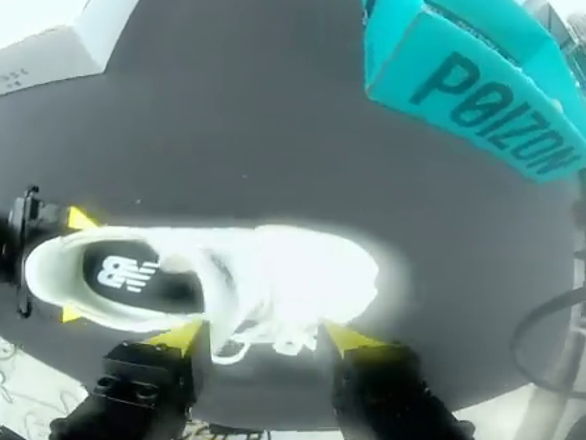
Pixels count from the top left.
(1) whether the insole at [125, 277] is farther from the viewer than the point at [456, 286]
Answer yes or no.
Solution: No.
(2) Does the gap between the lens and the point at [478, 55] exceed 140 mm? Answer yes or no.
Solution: Yes.
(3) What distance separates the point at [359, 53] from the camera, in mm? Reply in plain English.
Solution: Roughly 330 mm from the viewpoint.
